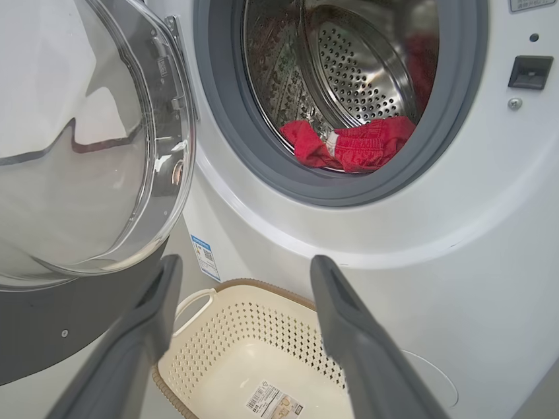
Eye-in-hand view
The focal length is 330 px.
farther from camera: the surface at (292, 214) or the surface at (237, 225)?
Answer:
The surface at (237, 225)
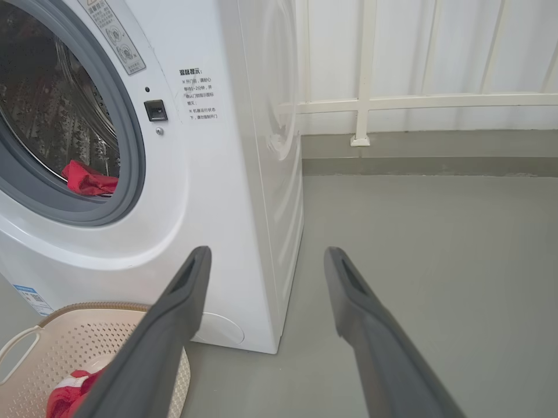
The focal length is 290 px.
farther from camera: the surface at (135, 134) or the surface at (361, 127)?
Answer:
The surface at (361, 127)
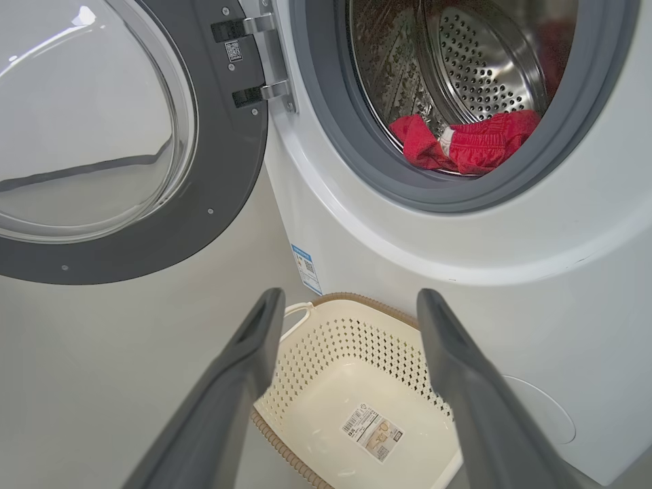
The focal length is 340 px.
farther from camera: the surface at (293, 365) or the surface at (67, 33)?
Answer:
The surface at (293, 365)
